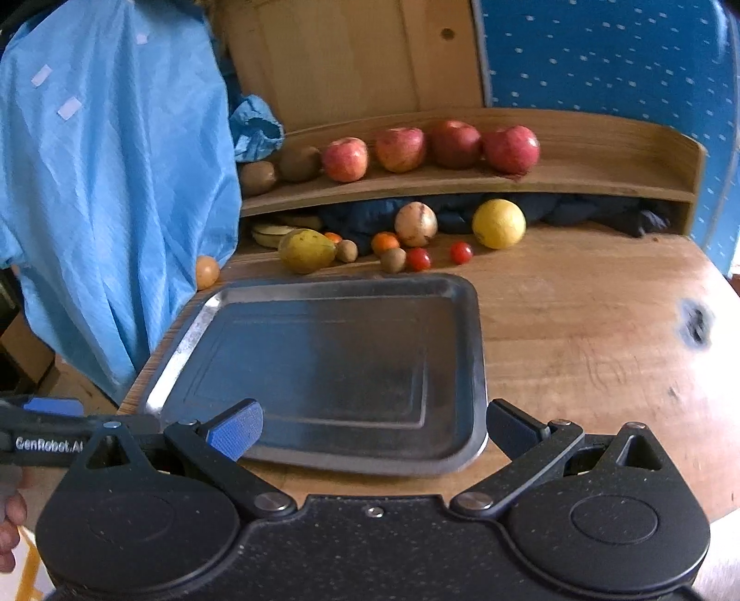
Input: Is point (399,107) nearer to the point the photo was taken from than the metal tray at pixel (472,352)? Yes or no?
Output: No.
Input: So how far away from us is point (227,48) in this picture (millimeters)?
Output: About 379 millimeters.
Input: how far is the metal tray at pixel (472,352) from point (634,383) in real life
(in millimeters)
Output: About 144 millimeters.
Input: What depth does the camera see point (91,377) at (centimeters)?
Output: About 41.9 centimeters.
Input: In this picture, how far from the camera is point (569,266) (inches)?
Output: About 13.2 inches.
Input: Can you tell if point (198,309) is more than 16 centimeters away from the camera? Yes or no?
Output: Yes.
